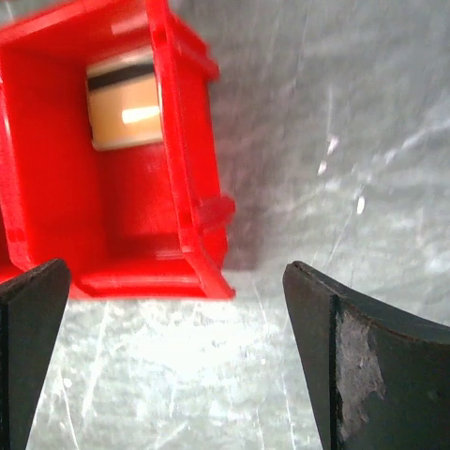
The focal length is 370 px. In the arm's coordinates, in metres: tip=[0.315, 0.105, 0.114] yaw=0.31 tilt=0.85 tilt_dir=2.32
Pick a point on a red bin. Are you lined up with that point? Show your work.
Red bin: at (187, 159)
Where the gripper would land if lowered straight down: (256, 227)
Gap right in the image ~ -0.014 m
Gap up in the image ~ 0.043 m
Image right, in the arm's axes = (cos(yaw), sin(yaw)) = (cos(0.31), sin(0.31)) = (0.952, 0.305)
Image up, in the arm's axes = (-sin(yaw), cos(yaw)) = (-0.305, 0.952)
Move = gap right * image right + gap up * image up = -0.014 * (0.952, 0.305) + 0.043 * (-0.305, 0.952) = (-0.026, 0.037) m
New position = tip + move = (0.315, 0.105) + (-0.026, 0.037) = (0.289, 0.142) m
Distance to move = sqrt((-0.026)**2 + 0.037**2) = 0.045 m
Lined up (within 0.02 m)? 0.045 >= 0.02, so no
